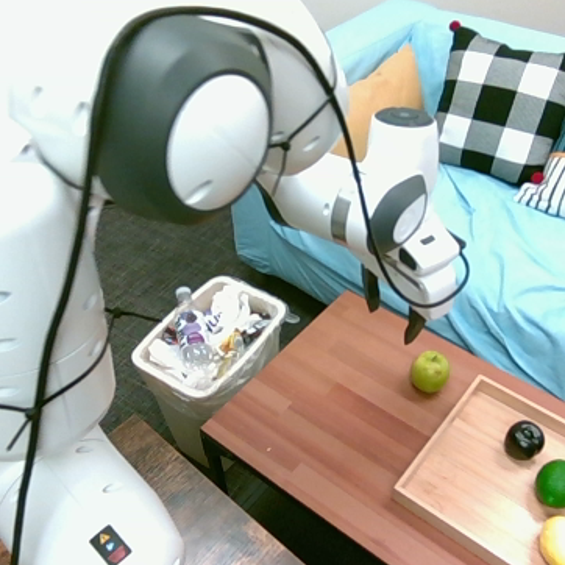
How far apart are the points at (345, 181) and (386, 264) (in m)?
0.208
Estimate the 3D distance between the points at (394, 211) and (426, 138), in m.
0.101
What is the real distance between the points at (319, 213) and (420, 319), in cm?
26.3
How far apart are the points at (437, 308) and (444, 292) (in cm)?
2.3
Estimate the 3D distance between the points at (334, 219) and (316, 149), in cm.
19.8
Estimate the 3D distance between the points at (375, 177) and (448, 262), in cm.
18.0
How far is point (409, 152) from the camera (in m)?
0.691
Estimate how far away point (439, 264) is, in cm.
77.3
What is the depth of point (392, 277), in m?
0.864
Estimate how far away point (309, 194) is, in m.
0.703
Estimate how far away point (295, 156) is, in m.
0.497
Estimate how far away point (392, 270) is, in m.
0.856
